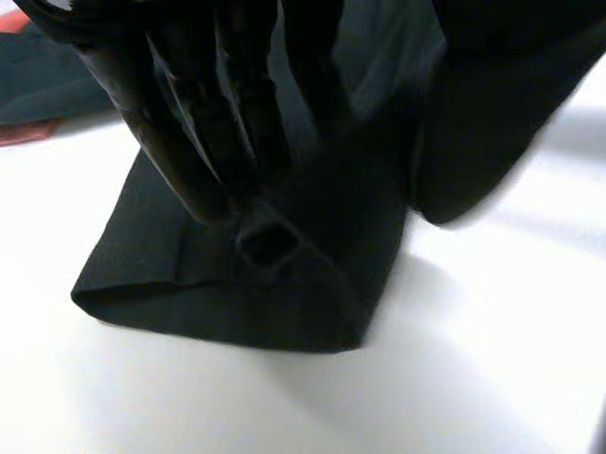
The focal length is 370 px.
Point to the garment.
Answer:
(238, 294)

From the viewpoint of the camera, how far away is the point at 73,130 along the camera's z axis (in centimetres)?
30.6

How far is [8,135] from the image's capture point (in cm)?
31.0

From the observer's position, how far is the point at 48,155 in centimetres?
29.4
